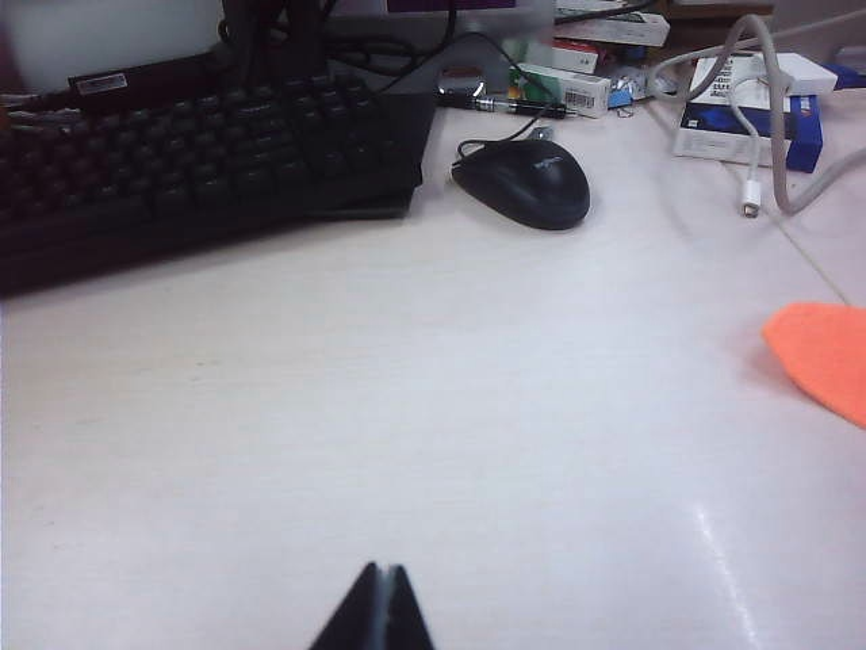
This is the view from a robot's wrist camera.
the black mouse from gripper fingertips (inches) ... 12.7
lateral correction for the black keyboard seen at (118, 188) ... left
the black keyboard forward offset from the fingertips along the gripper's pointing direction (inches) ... 11.6
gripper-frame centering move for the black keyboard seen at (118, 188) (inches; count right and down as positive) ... [-7.4, 1.1]
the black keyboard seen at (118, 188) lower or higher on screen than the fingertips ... higher
